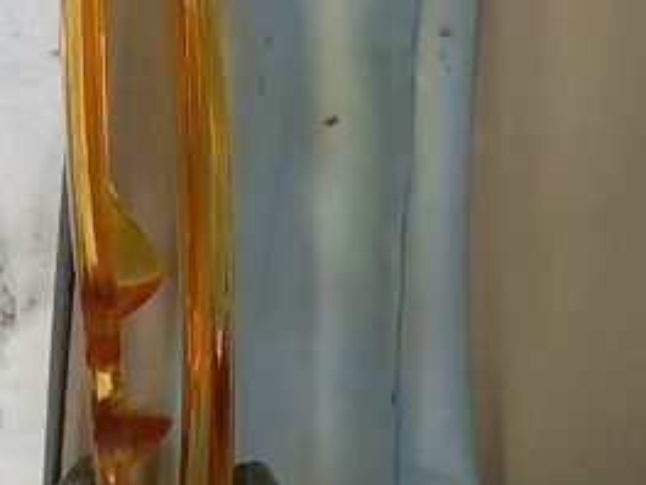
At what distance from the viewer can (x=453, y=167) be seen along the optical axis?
0.148m

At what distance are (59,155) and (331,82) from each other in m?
0.073

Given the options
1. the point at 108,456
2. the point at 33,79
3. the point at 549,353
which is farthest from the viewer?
the point at 33,79

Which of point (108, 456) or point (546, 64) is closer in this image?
point (108, 456)

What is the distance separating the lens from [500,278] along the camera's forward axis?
5.73 inches

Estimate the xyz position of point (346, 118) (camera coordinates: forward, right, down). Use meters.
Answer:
(0.150, 0.003, -0.018)

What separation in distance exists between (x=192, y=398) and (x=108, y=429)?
1.4 cm

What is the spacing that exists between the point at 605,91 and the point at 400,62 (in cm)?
3.1

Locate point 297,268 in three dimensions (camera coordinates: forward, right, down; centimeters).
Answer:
(15.0, -0.4, 0.4)

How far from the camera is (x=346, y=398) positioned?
5.89 inches

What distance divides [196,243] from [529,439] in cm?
5.7

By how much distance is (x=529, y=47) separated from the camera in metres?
0.143

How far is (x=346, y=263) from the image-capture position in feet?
0.492

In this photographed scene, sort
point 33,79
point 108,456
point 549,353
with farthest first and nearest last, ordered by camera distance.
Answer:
point 33,79
point 549,353
point 108,456

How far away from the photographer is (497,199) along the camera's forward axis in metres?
0.146

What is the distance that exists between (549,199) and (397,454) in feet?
0.147

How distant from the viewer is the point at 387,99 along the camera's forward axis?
15.0cm

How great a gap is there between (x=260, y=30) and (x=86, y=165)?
0.129ft

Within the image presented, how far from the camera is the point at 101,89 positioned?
4.90 inches

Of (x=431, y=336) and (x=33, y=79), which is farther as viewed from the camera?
(x=33, y=79)

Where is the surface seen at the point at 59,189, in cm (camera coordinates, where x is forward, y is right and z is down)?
(19.6, -5.4, -1.1)

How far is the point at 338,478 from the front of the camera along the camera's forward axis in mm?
149
